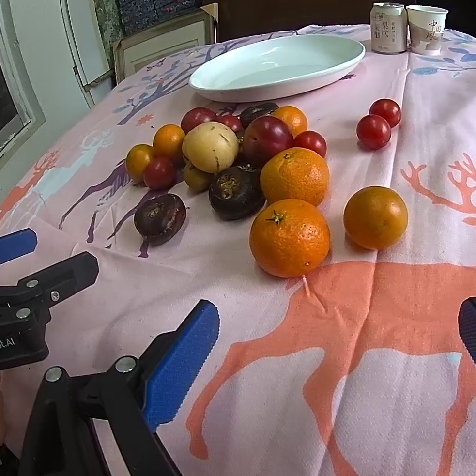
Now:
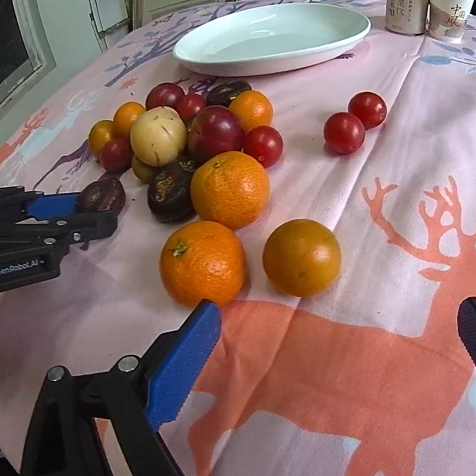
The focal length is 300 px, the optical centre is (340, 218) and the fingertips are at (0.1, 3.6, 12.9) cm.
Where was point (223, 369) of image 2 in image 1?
[327, 322]
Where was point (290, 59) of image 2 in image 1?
[305, 82]
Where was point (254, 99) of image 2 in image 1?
[290, 112]
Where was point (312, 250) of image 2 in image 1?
[388, 205]
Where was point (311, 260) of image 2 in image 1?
[390, 212]
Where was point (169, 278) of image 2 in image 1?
[268, 246]
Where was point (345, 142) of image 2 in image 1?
[377, 137]
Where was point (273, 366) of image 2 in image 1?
[371, 310]
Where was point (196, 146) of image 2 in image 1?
[254, 150]
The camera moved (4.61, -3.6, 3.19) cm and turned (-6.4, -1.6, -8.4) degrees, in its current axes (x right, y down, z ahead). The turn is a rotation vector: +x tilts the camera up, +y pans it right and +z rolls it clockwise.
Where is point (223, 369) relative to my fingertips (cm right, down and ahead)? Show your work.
Match in image 1: (327, 322)
Lens distortion: too large to triangulate
Estimated depth ≈ 12.2 cm
Right of the camera ≈ -5.6 cm
Down from the camera ≈ 7.2 cm
Offset = (right, down, depth) − fingertips = (-5.6, 7.2, 12.2) − (0.1, 3.6, 12.9) = (-5.7, 3.6, -0.7) cm
Between the fingers? no
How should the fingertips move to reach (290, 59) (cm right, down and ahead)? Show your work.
Match in image 1: (305, 82)
Lens distortion: too large to triangulate
Estimated depth ≈ 25.6 cm
Right of the camera ≈ -4.8 cm
Down from the camera ≈ -15.2 cm
Offset = (right, down, depth) − fingertips = (-4.8, -15.2, 25.6) − (0.1, 3.6, 12.9) = (-4.9, -18.8, 12.7) cm
Between the fingers? no
